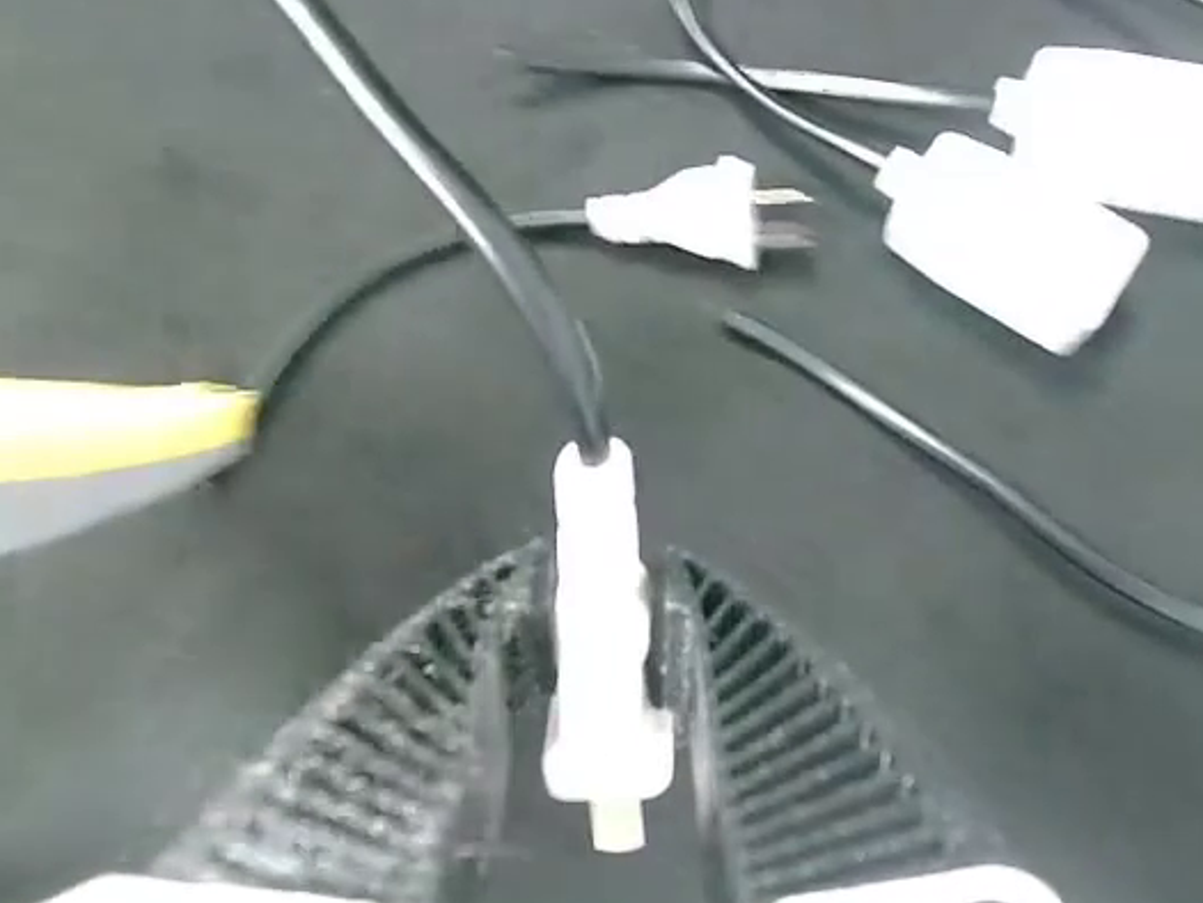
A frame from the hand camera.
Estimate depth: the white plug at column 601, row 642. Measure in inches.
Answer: 4.9 in.
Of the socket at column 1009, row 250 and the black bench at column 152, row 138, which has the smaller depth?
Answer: The socket.
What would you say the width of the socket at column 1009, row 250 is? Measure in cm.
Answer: 3.4 cm.
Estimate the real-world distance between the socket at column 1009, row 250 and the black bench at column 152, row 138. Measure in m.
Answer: 0.233 m.
